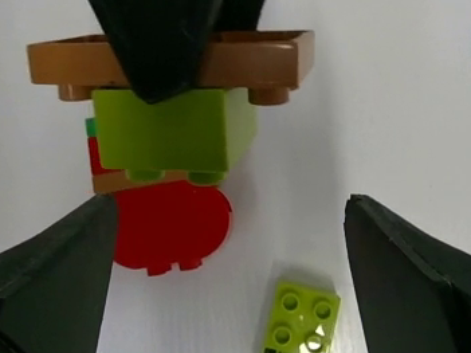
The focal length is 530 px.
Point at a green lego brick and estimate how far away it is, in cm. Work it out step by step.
Location: (299, 334)
Endpoints: (267, 330), (330, 345)
Size in pixels = sqrt((330 - 267)^2 + (345 - 330)^2) = 65 px
Physical size: about 3.0 cm
Distance from the camera = focal length * physical size / size in pixels = 530 * 3.0 / 65 = 24.5 cm
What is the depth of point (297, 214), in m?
0.279
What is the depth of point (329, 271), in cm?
27.4
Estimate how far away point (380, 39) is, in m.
0.292
